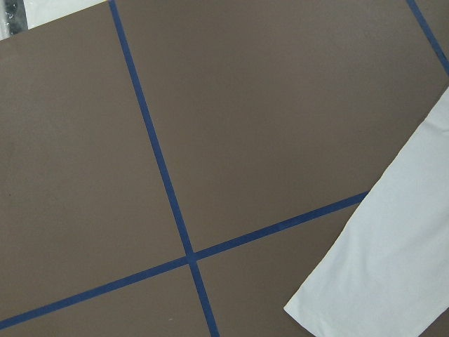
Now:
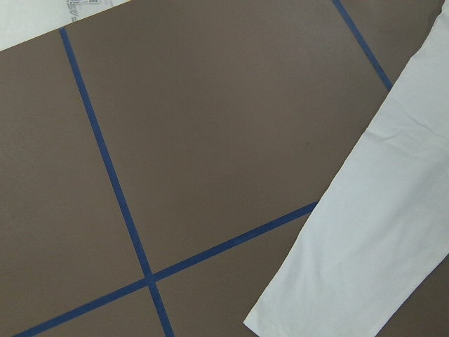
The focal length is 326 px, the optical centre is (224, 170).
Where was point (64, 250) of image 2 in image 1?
[107, 223]
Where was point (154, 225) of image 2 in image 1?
[197, 205]
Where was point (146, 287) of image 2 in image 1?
[187, 265]
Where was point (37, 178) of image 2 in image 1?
[83, 150]
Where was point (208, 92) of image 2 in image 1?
[258, 72]
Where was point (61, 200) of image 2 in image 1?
[106, 173]
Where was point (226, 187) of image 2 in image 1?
[272, 171]
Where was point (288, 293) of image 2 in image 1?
[331, 283]
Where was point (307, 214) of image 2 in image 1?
[356, 204]
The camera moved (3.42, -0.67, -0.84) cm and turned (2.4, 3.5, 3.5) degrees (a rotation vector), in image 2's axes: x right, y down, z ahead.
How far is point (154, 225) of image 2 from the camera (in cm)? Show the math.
In image 1: (197, 205)
Lens distortion: small
Without the rotation = (197, 205) rotated by (-2.4, -3.5, -3.5) degrees = (179, 221)
Shift in x = 179 - 154 = 25 px
Pixels from centre = 179 - 224 = -45 px
Depth = (focal length * move right - pixels from centre * move ahead) / shift = (326 * 3.42 - (-45) * (-0.84)) / 25 = (1114.92 - 37.8) / 25 = 1077.12 / 25 = 43.1 cm
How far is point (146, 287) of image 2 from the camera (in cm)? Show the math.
In image 1: (187, 265)
Lens distortion: small
Without the rotation = (187, 265) rotated by (-2.4, -3.5, -3.5) degrees = (172, 284)
Shift in x = 172 - 146 = 26 px
Pixels from centre = 172 - 224 = -52 px
Depth = (focal length * move right - pixels from centre * move ahead) / shift = (326 * 3.42 - (-52) * (-0.84)) / 26 = (1114.92 - 43.68) / 26 = 1071.24 / 26 = 41.2 cm
